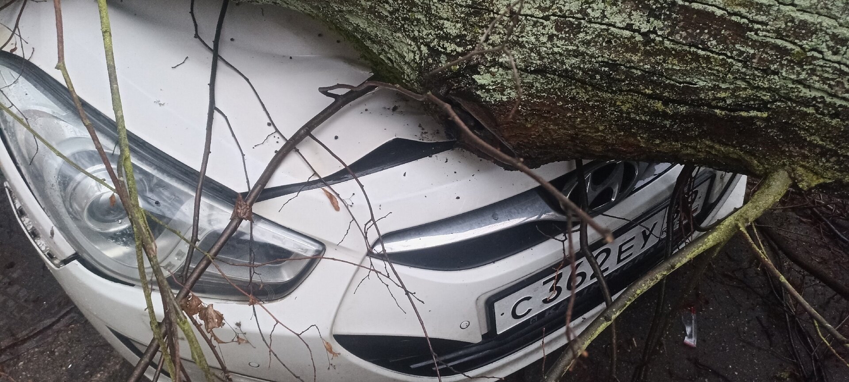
> Camera distance of the chrome grille trim?
Roughly 90.7 centimetres
> Less than 200 centimetres between the lens and point x=59, y=134?
Yes
> Find the depth of the license plate.
Roughly 101.2 centimetres
> Find the distance between point x=701, y=116 and the camera.
Roughly 68.0 centimetres
> Distance of point x=697, y=65 from the lens?
Roughly 64.7 centimetres
> Camera-to-point x=39, y=23 range?
Roughly 88.1 centimetres
> What's the distance between the chrome grille trim at x=525, y=207 and the license plate at x=607, y=260?
Roughly 21.9 centimetres
